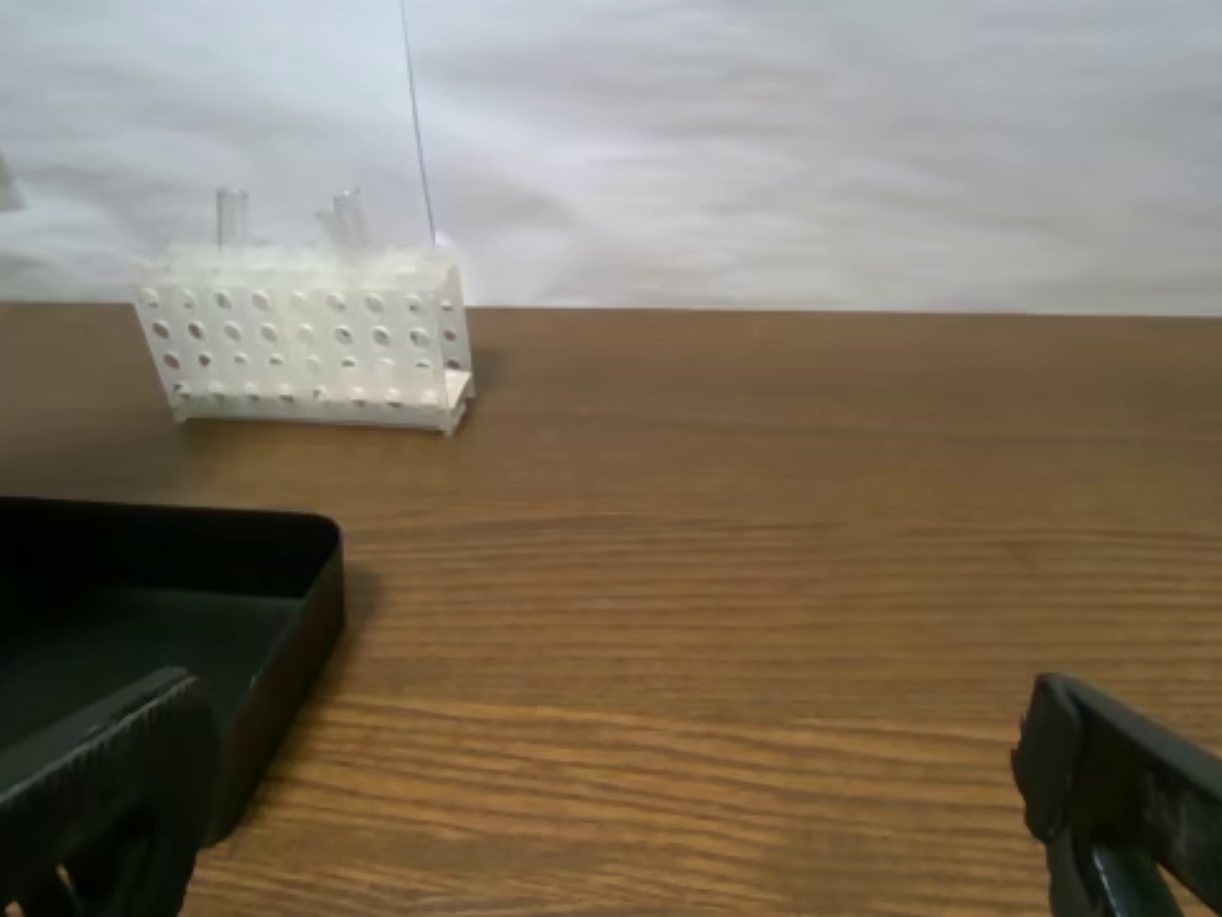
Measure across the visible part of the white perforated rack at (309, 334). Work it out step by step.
Physical size ~ 18.3 cm
Edges: (136, 302), (464, 318)
Size in the image = sqrt((464 - 136)**2 + (318 - 302)**2) = 328 px
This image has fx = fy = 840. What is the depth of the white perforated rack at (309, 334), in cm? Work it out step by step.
Depth = focal length * physical size / size in the image = 840 * 18.3 / 328 = 46.9 cm
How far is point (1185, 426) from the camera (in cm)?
47.4
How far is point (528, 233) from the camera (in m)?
0.605
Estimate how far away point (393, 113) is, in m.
0.569
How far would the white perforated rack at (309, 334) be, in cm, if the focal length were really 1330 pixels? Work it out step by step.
Depth = focal length * physical size / size in the image = 1330 * 18.3 / 328 = 74.2 cm
